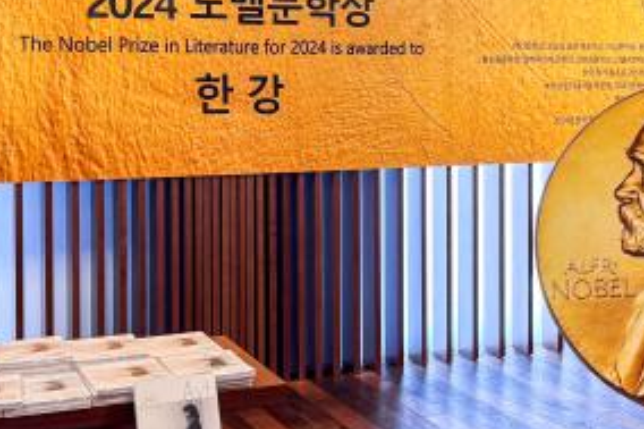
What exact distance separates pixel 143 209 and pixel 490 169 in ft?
6.96

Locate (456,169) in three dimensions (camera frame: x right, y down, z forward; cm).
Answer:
(80, -27, 730)

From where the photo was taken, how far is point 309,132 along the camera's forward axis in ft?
21.2

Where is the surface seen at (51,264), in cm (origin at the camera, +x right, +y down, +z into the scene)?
(-136, 25, 641)

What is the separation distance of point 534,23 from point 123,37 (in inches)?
89.7

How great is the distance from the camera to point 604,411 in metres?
6.03

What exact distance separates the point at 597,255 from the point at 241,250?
339 cm

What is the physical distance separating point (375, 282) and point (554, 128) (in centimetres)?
136

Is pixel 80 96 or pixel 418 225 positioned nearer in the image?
pixel 80 96

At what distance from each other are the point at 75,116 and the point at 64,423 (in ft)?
11.3

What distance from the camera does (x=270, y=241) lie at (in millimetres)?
6839

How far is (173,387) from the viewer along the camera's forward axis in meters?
2.68

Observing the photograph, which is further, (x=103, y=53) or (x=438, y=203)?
(x=438, y=203)

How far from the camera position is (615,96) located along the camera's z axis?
7.06 m

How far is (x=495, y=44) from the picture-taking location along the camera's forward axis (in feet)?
22.2

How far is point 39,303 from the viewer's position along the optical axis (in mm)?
6436

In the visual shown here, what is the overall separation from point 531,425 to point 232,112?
216cm

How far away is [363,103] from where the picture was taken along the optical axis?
656cm

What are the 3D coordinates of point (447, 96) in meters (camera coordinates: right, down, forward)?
(0.69, -0.65, 6.72)

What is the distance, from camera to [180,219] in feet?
21.8
